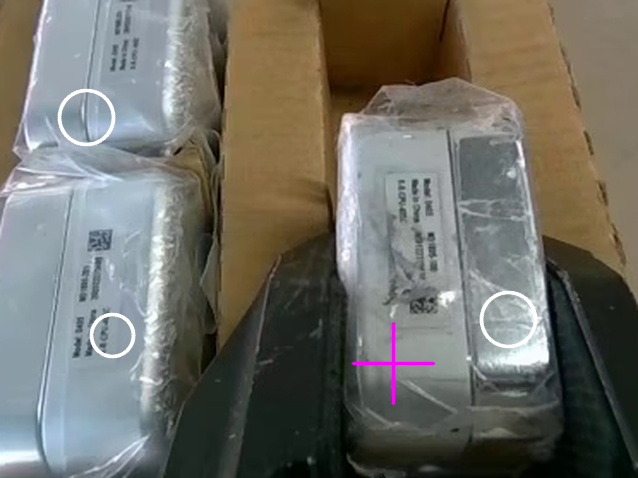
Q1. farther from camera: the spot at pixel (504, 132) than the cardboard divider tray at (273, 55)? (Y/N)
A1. N

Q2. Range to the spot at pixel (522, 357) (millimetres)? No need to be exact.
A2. 69 mm

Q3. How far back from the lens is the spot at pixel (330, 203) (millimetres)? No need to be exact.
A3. 104 mm

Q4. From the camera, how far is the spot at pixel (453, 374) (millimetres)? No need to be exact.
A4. 69 mm

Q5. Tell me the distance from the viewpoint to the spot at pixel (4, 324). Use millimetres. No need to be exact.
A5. 86 mm

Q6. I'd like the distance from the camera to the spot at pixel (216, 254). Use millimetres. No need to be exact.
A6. 101 mm

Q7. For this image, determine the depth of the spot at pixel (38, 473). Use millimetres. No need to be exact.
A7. 78 mm

